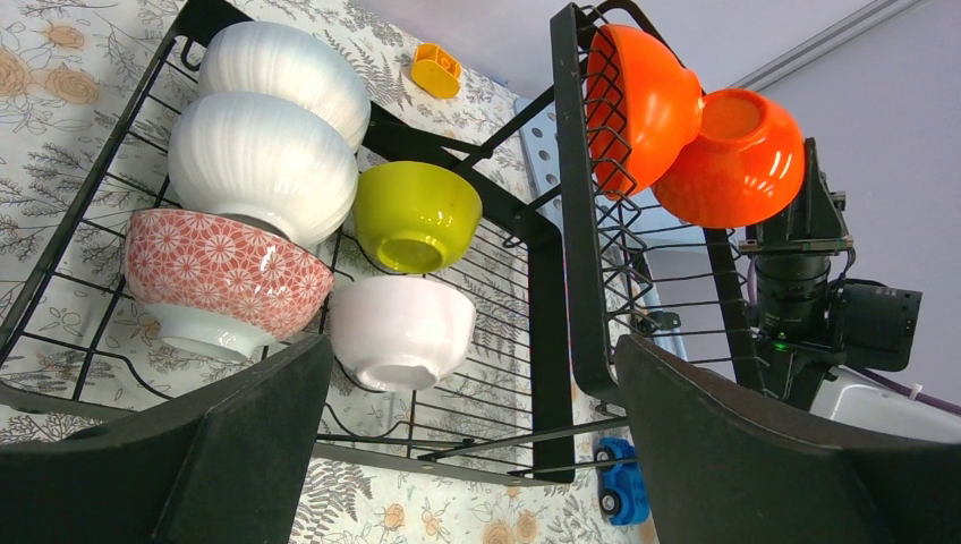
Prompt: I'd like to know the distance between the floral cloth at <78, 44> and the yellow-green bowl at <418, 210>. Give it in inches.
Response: That's roughly 10.3 inches.

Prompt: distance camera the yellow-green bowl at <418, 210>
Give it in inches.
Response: 14.7 inches.

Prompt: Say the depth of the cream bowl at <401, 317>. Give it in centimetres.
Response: Estimated at 32.2 centimetres.

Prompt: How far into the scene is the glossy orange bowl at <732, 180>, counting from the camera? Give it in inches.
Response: Estimated at 13.4 inches.

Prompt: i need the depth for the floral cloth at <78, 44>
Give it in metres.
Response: Looks like 0.338 metres.

